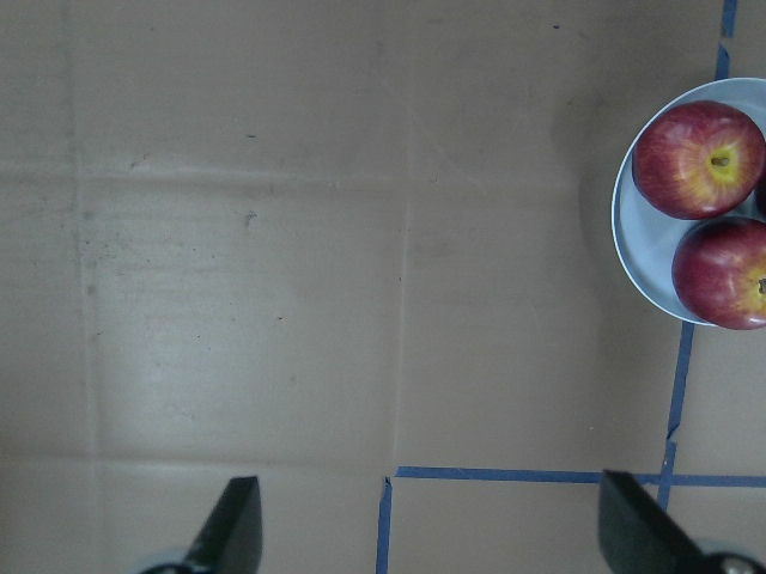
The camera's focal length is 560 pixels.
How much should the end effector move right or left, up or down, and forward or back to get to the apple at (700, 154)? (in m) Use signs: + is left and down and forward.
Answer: (-0.190, -0.120, 0.212)
